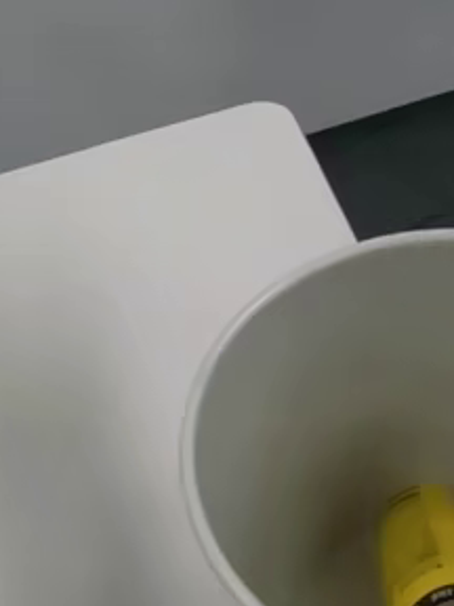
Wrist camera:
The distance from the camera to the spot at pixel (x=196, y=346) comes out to 66.0 cm.
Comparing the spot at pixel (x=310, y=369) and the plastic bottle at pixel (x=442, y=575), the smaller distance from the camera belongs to the plastic bottle at pixel (x=442, y=575).
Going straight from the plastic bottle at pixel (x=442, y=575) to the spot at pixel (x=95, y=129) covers 160.9 cm.
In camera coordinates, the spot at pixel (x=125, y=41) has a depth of 170.8 cm.
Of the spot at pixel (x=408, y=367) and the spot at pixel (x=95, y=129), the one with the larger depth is the spot at pixel (x=95, y=129).
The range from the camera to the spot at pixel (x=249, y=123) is 84.9 cm.
